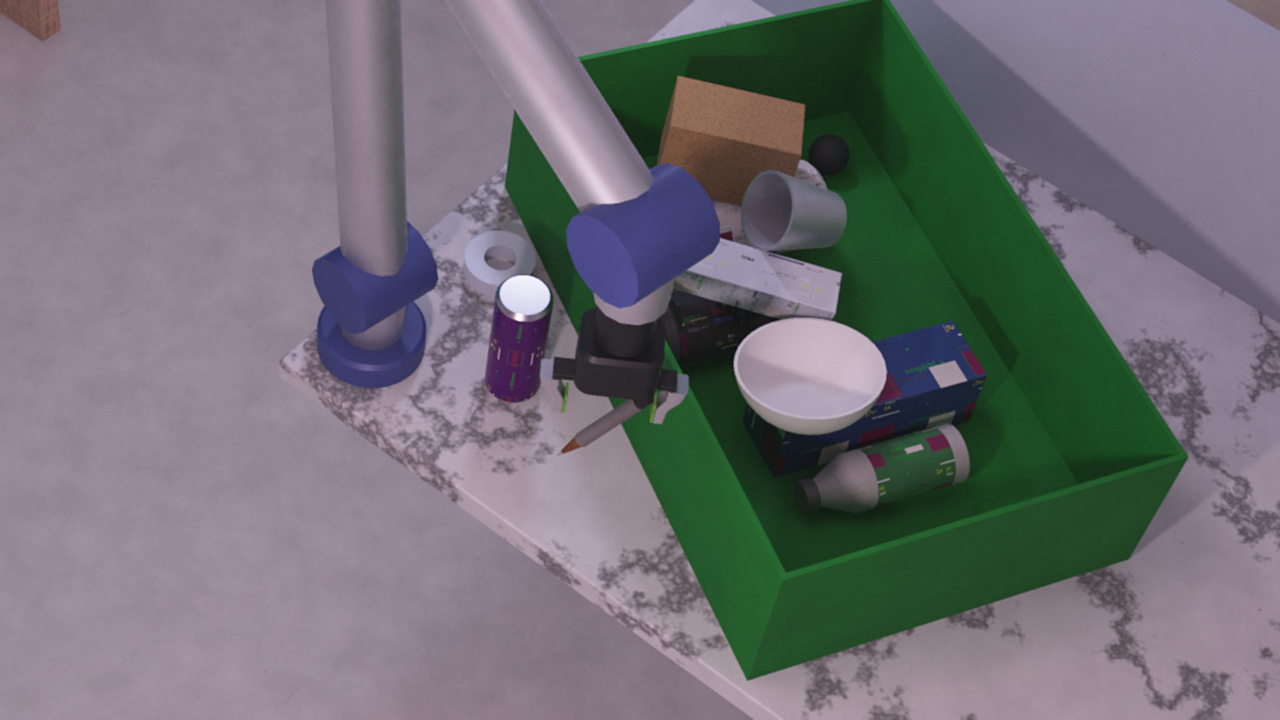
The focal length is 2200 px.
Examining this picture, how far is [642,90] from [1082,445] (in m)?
0.556

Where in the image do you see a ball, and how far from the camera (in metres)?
[829,154], 2.273 metres

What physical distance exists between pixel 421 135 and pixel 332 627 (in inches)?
32.31

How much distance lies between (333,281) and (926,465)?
56.8 cm

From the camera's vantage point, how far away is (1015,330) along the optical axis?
2148 millimetres

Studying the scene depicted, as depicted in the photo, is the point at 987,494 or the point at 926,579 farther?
the point at 987,494

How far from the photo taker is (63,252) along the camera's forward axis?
295.4cm

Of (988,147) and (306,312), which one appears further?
(306,312)

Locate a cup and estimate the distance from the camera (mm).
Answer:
[790, 214], 2093 mm

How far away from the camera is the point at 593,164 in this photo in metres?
1.602

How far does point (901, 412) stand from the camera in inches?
81.22

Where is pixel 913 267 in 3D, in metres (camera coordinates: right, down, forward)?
(0.279, -0.094, 2.245)

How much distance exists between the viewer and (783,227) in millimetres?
2087

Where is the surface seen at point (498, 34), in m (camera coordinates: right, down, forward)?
(-0.103, -0.237, 1.600)

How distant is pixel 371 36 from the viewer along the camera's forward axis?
1.762m

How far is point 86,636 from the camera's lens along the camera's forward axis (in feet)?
8.577

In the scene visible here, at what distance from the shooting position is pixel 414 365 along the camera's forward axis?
6.795ft

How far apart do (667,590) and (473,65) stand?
57.70 inches

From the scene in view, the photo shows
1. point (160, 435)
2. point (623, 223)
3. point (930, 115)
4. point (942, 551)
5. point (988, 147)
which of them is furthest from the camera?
point (160, 435)
